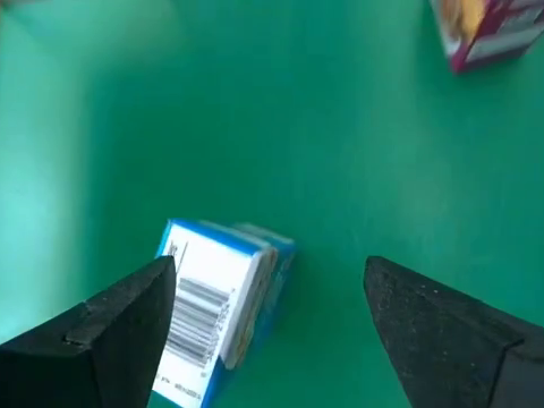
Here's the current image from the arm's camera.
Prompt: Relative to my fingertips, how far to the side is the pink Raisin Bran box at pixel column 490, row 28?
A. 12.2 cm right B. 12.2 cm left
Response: A

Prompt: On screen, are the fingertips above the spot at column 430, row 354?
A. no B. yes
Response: B

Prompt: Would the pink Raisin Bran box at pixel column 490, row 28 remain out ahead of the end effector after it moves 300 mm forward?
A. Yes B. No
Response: B

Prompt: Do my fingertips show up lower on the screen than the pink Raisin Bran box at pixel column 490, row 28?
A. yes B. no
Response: A

